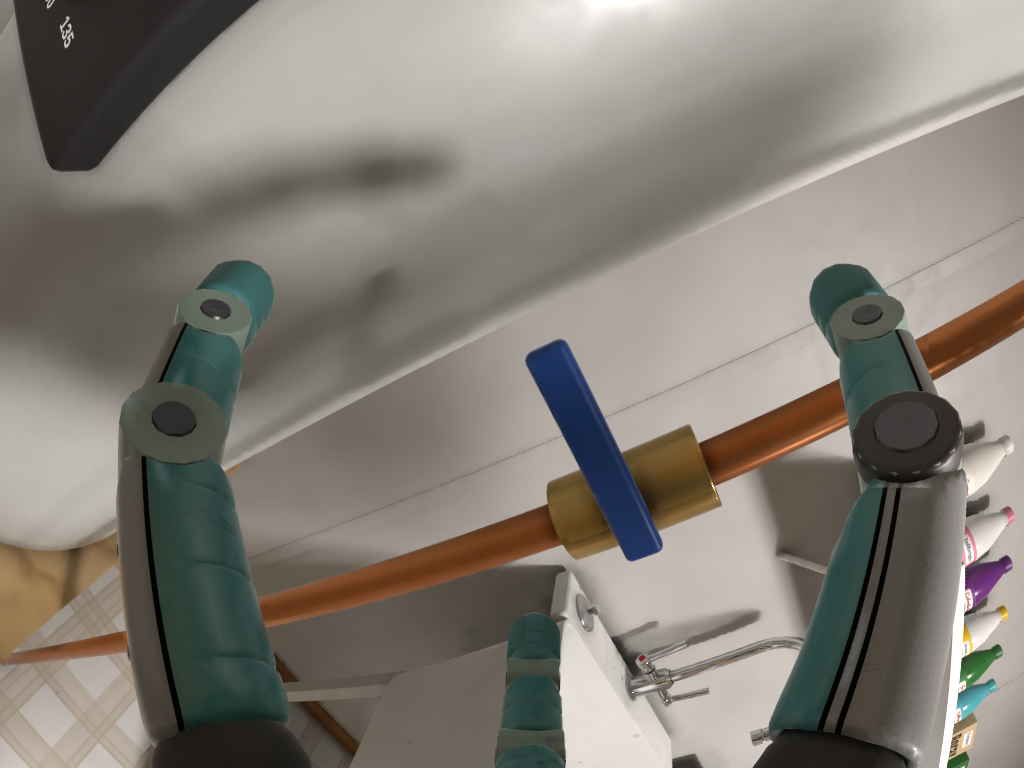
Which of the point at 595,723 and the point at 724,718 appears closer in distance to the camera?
the point at 595,723

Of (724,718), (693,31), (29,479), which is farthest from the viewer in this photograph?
(724,718)

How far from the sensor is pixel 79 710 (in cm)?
62.9

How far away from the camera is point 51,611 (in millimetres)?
441

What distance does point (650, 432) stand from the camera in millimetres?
777

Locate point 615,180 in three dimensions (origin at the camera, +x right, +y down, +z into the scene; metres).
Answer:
(0.049, -0.096, 0.234)

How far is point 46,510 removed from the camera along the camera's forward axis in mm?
372

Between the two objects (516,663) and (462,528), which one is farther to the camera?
(462,528)

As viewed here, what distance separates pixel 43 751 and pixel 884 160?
5.561 feet

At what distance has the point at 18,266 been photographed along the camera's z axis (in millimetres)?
205

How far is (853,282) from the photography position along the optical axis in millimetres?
96

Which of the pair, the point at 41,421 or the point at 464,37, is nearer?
the point at 464,37

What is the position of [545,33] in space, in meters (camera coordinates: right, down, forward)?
(0.013, -0.132, 0.169)

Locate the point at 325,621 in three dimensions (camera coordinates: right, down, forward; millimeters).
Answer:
(-404, 514, 1023)

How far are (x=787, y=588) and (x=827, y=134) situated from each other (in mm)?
841

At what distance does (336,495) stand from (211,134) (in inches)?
31.98

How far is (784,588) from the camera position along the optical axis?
82.3 centimetres

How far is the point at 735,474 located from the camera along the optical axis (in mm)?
213

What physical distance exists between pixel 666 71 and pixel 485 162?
86 mm

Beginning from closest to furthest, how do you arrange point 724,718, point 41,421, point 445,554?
point 445,554, point 41,421, point 724,718

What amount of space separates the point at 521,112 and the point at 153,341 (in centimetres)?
22.7

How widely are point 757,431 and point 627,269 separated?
0.538 meters

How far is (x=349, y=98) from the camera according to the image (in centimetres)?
17.9
